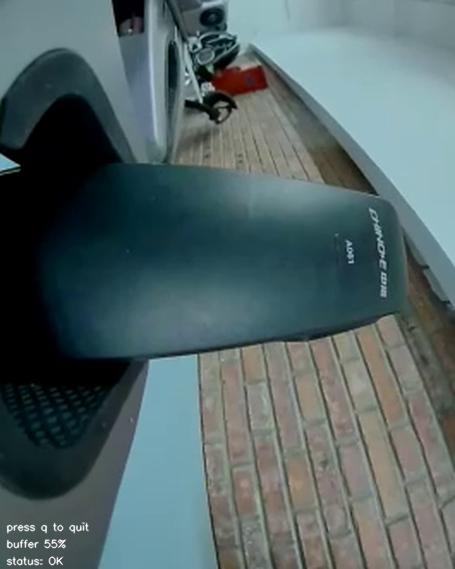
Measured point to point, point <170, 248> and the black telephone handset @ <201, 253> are 1 centimetre apart.
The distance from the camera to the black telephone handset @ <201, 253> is 8 centimetres.
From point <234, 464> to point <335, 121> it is 125 centimetres.
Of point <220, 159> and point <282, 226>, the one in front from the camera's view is point <282, 226>.
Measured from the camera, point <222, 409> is 60 centimetres away.
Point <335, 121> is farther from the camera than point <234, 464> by 41 centimetres.
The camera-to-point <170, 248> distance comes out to 7 centimetres.
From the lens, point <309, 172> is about 98 centimetres away.
